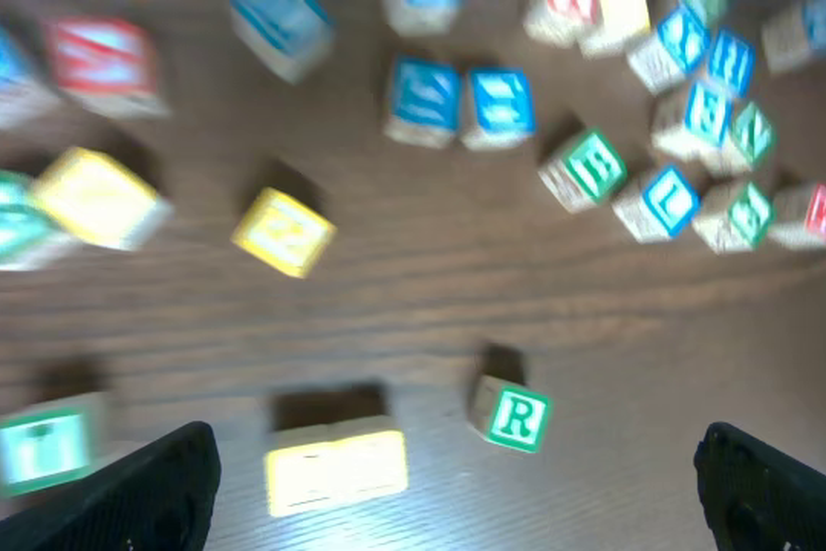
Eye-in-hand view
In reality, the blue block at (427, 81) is 3.3 centimeters wide.
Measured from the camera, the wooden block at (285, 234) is 22.6 centimeters away.
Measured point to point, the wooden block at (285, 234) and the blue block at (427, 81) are 10.3 centimeters apart.
